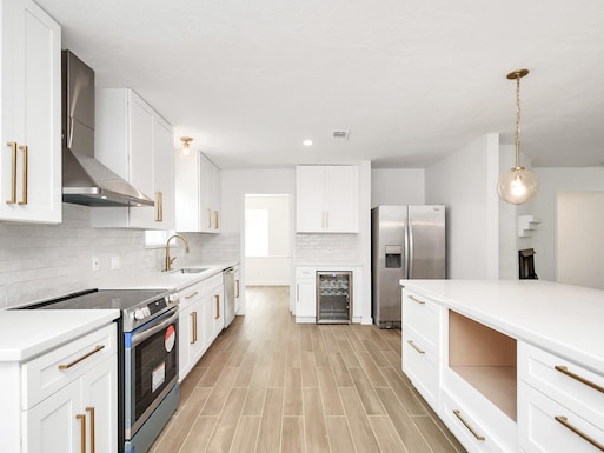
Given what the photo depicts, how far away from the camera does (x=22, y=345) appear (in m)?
1.07

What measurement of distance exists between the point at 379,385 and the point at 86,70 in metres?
3.18

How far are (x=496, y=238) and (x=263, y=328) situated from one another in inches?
122

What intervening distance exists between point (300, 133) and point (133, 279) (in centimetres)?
223

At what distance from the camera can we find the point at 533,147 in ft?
14.2

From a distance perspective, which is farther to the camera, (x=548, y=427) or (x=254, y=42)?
(x=254, y=42)

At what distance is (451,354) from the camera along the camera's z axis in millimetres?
2070

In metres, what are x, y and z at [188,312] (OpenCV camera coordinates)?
(-0.98, 0.75, 2.78)

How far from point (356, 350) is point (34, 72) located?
354 centimetres

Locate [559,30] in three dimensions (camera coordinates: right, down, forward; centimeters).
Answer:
(140, -106, 184)

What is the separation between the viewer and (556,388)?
1190 millimetres

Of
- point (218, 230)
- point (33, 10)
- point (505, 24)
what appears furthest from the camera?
point (218, 230)

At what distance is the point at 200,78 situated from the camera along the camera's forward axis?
2.32 m

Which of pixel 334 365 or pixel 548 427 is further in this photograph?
pixel 334 365

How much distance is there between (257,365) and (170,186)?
1.95m

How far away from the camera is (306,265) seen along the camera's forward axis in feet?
16.0

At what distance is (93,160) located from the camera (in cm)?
208

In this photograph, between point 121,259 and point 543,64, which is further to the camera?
point 121,259

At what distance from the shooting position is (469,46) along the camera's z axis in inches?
78.4

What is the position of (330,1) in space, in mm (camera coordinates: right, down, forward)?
(132, -1064, 1584)

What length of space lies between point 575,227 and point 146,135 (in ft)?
24.4

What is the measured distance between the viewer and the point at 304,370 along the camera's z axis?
10.1ft

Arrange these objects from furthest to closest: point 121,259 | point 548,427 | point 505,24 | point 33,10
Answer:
point 121,259 → point 505,24 → point 33,10 → point 548,427
